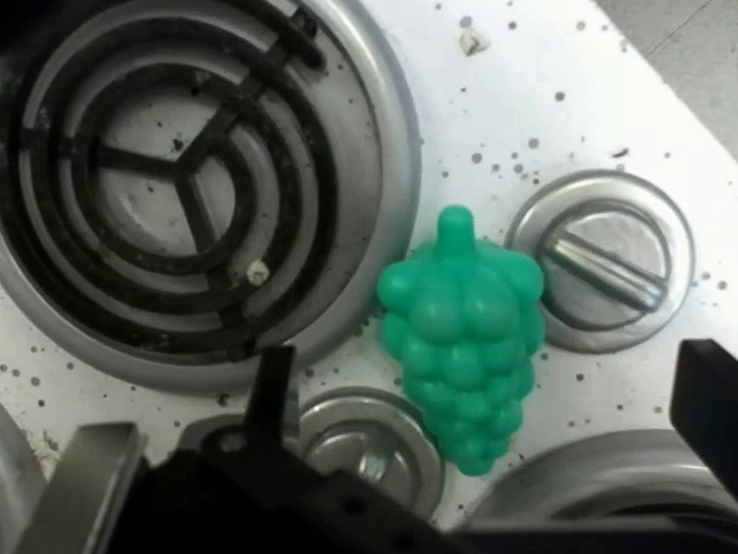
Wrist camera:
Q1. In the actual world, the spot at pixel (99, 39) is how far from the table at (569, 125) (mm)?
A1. Roughly 134 mm.

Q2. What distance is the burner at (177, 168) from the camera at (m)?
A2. Roughly 0.204 m.

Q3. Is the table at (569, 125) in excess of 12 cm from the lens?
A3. Yes.

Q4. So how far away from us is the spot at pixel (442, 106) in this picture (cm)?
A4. Roughly 20.0 cm.

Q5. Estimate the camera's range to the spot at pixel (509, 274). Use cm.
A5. Roughly 18.2 cm.

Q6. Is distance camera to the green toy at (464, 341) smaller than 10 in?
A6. Yes.

